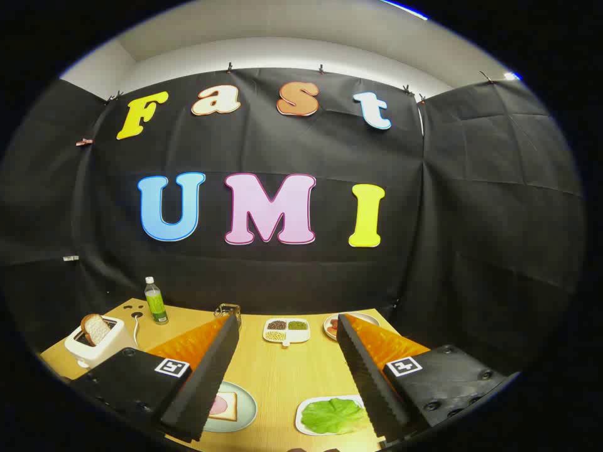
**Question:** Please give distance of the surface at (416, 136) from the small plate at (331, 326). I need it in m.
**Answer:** 1.142

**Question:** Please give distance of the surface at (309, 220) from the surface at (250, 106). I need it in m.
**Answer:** 0.656

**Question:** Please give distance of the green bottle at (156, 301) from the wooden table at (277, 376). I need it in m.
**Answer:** 0.499

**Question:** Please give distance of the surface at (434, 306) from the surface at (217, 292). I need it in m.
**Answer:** 1.028

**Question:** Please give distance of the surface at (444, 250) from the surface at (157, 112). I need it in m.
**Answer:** 1.624

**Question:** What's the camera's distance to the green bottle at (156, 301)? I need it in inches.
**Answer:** 21.4

